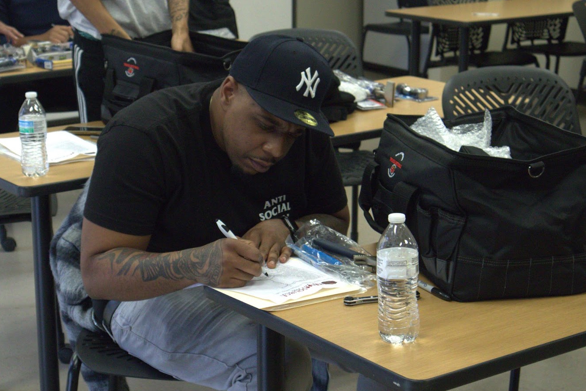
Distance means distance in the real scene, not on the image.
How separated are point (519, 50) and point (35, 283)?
455 cm

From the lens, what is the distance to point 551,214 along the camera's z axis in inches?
56.9

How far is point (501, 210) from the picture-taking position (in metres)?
1.42

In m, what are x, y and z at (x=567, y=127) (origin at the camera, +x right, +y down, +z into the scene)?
(0.84, -0.21, 2.55)

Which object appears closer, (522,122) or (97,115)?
(522,122)

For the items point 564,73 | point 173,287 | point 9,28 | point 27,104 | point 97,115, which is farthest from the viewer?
point 564,73

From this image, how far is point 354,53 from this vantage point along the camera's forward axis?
3.32 meters

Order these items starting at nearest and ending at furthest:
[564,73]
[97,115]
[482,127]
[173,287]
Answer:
1. [173,287]
2. [482,127]
3. [97,115]
4. [564,73]

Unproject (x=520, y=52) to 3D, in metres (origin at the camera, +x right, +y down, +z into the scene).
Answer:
(1.55, -0.97, 5.67)

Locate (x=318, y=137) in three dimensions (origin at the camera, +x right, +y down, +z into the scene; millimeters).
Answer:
(59, -132, 1882)

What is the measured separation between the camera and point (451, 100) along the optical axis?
2558 mm

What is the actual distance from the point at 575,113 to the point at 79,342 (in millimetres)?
1619

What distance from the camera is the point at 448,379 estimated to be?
1172 millimetres

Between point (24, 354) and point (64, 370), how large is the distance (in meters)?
0.20

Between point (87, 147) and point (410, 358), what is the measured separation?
1.48m

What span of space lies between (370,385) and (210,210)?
0.49 m

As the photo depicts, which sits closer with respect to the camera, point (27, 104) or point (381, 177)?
point (381, 177)

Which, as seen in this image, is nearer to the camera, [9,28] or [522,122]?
[522,122]

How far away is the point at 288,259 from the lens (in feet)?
5.40

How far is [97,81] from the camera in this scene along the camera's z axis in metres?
2.89

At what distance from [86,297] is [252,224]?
419 mm

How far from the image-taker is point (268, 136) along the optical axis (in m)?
1.61

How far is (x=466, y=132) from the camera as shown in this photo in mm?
1834
